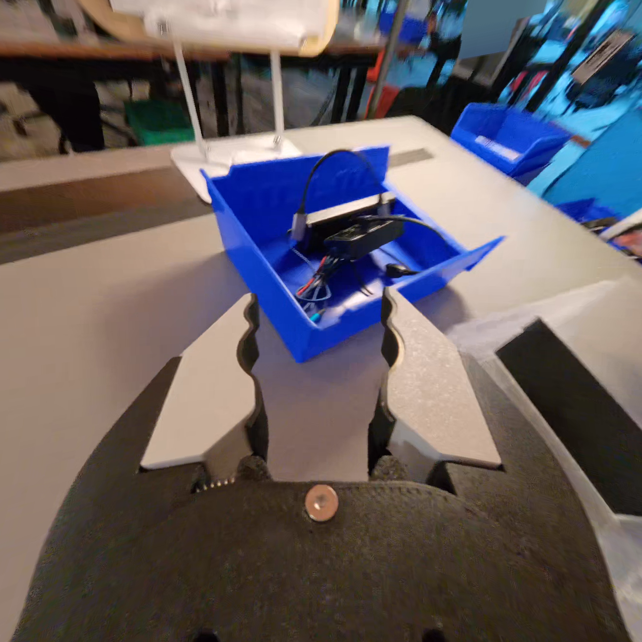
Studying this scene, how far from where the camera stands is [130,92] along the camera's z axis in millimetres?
1975

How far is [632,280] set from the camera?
513mm

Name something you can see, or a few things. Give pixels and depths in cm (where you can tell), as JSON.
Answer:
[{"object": "black divider", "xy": [573, 399], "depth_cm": 27.8}, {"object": "blue bin", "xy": [333, 337]}, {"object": "clear bin", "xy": [487, 330]}, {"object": "longer silver-edged hub", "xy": [347, 214], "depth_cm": 36.2}, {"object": "black USB hub", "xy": [364, 235], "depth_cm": 32.0}]

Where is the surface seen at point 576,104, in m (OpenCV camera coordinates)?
(3.313, -2.810, 3.495)

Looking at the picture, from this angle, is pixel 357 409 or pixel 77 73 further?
pixel 77 73

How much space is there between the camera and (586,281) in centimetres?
48.2

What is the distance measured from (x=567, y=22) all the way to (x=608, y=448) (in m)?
6.828

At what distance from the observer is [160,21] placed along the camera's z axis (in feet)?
1.017

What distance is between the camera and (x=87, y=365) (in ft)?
0.813

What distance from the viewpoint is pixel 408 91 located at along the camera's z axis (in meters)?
2.095

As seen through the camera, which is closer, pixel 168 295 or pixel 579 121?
pixel 168 295

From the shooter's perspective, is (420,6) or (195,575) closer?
(195,575)

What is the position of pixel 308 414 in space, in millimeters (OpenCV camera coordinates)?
(-12, 92, 263)

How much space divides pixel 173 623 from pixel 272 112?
3285 millimetres

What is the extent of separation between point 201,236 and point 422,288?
293mm

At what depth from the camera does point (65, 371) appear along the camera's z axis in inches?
9.51

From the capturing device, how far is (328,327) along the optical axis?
8.71 inches

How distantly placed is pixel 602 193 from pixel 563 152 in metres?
0.557
